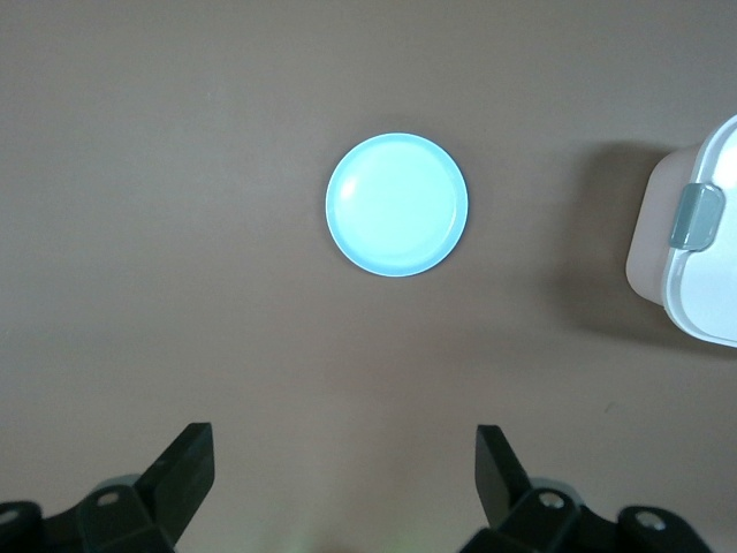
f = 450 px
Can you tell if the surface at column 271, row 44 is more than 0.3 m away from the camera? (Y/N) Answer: Y
